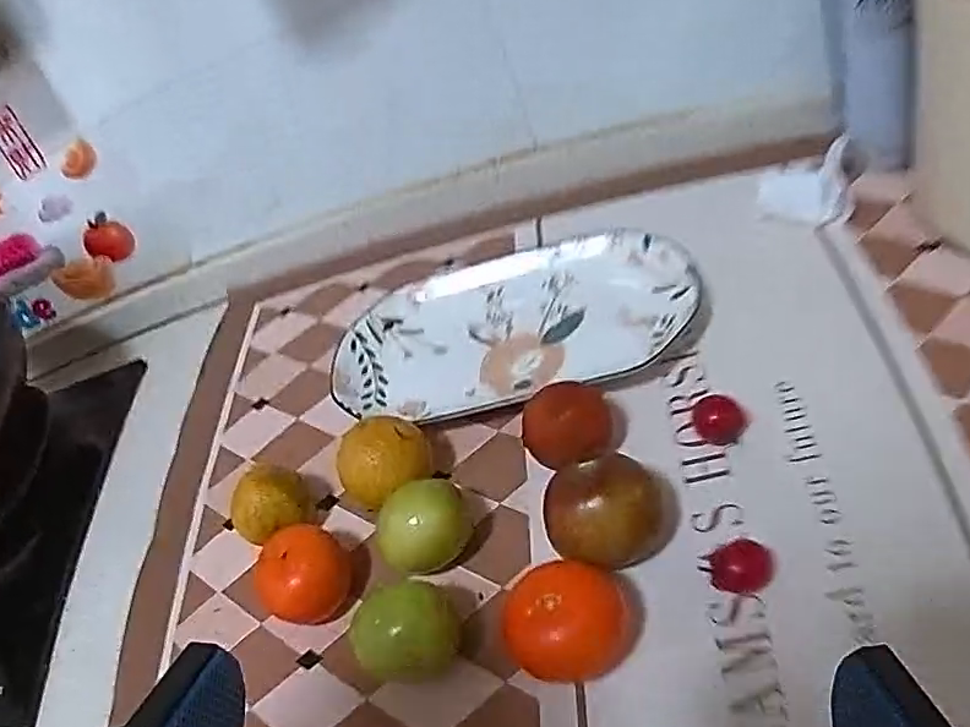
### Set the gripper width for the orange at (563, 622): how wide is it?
6 cm

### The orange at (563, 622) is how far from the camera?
37 cm

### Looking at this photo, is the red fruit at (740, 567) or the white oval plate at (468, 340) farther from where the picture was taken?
the white oval plate

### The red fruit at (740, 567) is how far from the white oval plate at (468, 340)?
29 cm

